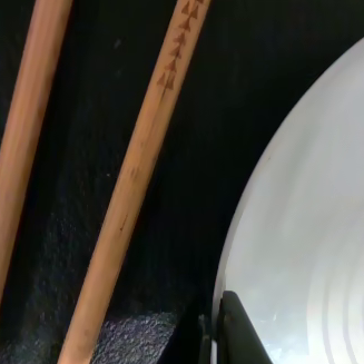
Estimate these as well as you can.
If I'm looking through this camera, how far away is point x=188, y=90 (centimetres)? Tell me briefly. About 9.5 cm from the camera.
Which is at less depth: point x=257, y=344 or point x=189, y=115? Answer in a sentence. Point x=257, y=344 is nearer the lens.
How far is it from point x=46, y=70 over to point x=80, y=278 (centimetres)? Tell me briefly. Close to 5.3 cm.
Depth to point x=60, y=283, please. (in centimetres) Answer in a sentence. It's about 9.7 cm away.
how far away is point x=46, y=70 from the camera in this shot
(in centimetres) Answer in a sentence. The camera is 8.8 cm from point x=46, y=70.
